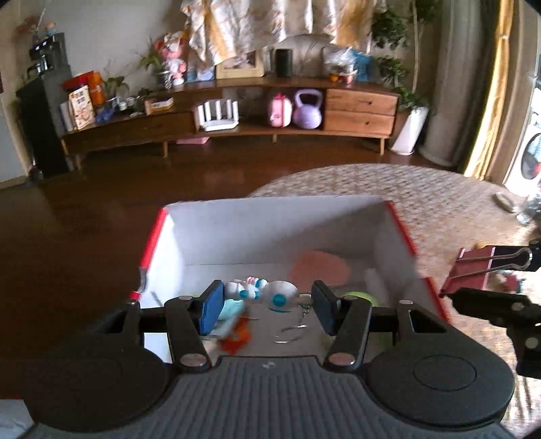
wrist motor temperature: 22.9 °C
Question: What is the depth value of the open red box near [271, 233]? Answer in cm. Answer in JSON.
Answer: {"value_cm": 32.3}

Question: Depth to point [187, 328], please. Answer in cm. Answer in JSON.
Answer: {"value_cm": 8.1}

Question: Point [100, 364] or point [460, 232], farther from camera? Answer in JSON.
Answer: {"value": "point [460, 232]"}

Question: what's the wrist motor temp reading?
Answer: 22.9 °C

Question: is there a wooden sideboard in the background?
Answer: Yes, a long wooden sideboard stands against the back wall.

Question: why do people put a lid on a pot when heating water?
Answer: It traps heat and steam, so the water boils faster.

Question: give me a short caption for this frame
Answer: Gripper over an open box

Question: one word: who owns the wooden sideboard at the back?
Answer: Unknown

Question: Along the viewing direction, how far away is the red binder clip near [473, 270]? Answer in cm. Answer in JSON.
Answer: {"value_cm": 12.5}

